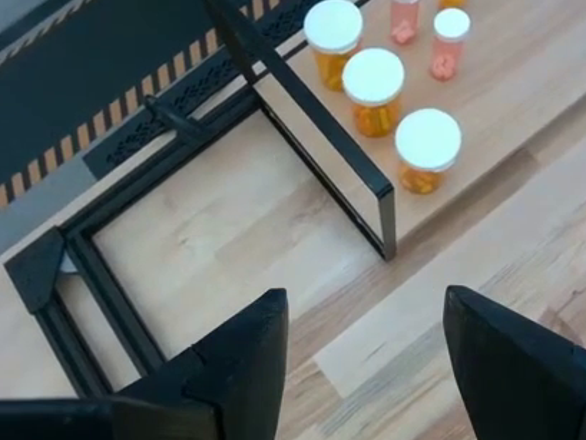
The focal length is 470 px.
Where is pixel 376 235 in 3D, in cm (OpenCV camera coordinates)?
(6.8, 1.3, 37.3)

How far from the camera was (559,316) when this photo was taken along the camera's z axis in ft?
1.216

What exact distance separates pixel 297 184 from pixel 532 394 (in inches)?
15.20

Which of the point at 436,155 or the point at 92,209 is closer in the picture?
the point at 436,155

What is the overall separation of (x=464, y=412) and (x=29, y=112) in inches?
65.59

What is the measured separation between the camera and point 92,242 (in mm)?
467

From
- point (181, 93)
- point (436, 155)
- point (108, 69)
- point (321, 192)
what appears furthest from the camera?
point (108, 69)

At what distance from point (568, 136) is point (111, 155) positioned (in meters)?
0.735

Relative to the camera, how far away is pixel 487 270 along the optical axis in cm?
39.2

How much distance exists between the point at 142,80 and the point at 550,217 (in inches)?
55.40

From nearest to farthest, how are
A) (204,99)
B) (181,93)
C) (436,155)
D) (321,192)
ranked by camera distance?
1. (436,155)
2. (321,192)
3. (204,99)
4. (181,93)

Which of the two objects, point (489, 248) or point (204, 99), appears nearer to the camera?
point (489, 248)

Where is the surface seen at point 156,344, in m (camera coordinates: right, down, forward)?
(-0.122, 0.113, 0.425)

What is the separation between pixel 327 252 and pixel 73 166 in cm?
130.1

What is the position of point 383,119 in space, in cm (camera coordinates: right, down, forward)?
(7.2, -8.0, 36.8)

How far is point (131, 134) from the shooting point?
0.874 meters

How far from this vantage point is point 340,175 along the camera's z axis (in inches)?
15.48

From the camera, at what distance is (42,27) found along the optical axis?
168.2 centimetres

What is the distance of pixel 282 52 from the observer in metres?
0.483

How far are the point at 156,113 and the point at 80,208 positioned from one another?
0.119 m

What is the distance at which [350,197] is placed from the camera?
1.271ft

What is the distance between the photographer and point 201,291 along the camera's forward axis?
0.434 meters

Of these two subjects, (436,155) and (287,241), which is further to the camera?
(287,241)
